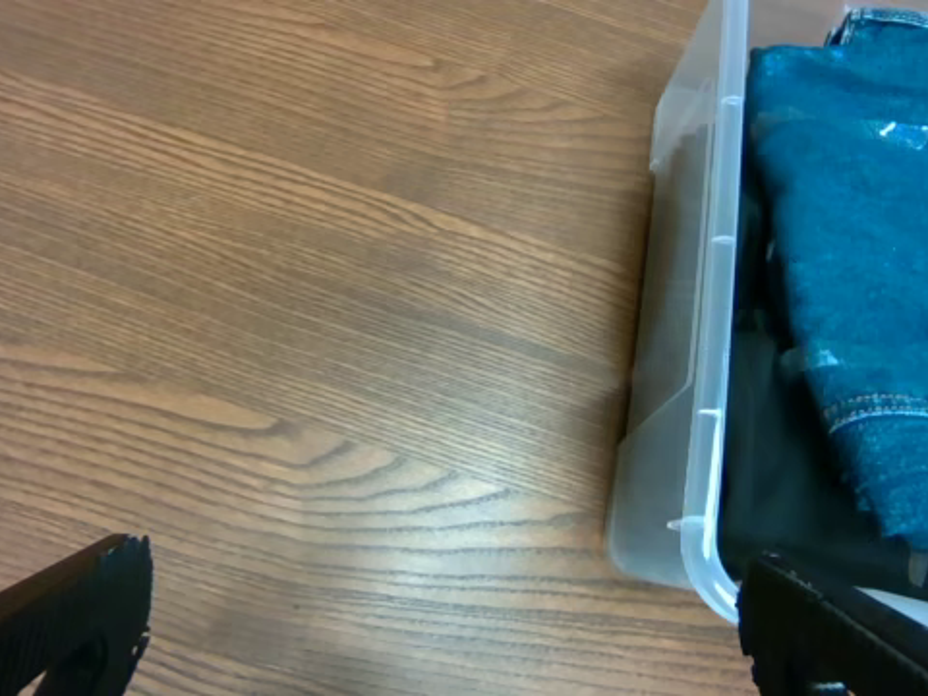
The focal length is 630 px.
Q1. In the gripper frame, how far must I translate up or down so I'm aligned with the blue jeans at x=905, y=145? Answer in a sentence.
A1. Jog 2.2 centimeters up.

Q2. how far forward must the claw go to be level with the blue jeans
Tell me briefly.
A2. Looks like 28.8 centimeters.

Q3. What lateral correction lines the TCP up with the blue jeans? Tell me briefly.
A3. Looks like 25.1 centimeters right.

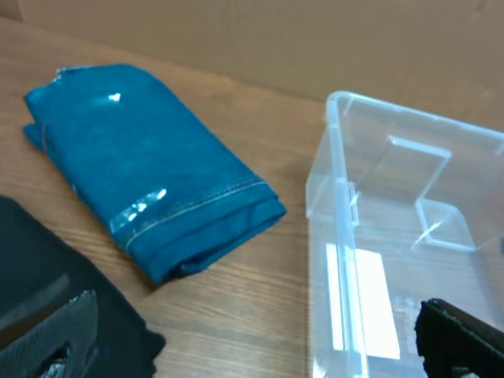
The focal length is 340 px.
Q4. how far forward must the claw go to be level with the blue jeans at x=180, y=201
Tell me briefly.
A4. Looks like 24.7 centimeters.

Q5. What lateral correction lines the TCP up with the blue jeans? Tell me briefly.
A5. Looks like 8.4 centimeters left.

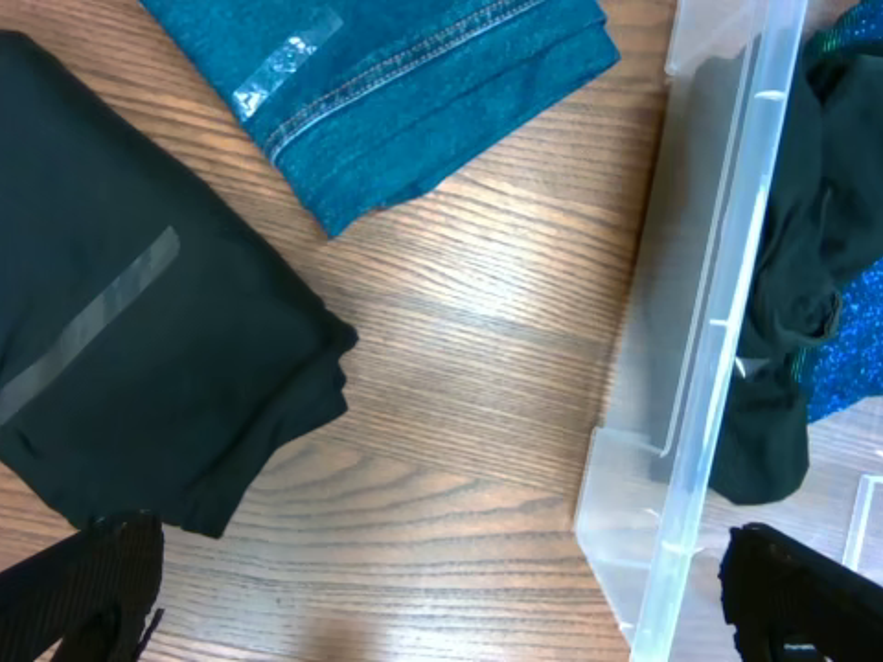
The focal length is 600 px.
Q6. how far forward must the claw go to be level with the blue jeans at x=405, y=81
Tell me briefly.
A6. Looks like 23.3 centimeters.

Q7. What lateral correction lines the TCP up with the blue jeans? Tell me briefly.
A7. Looks like 2.0 centimeters left.

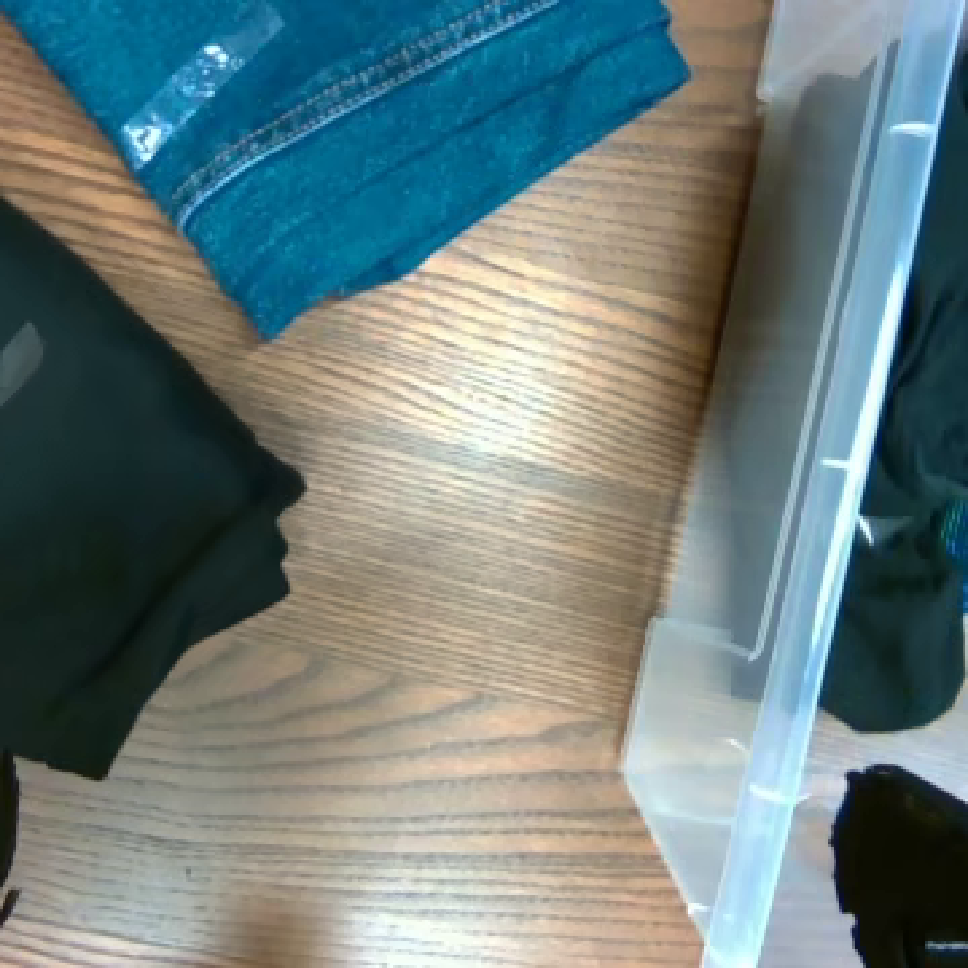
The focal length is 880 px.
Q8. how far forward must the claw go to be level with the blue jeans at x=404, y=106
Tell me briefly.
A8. Looks like 23.4 centimeters.

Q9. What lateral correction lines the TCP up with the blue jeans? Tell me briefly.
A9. Looks like 0.9 centimeters left.

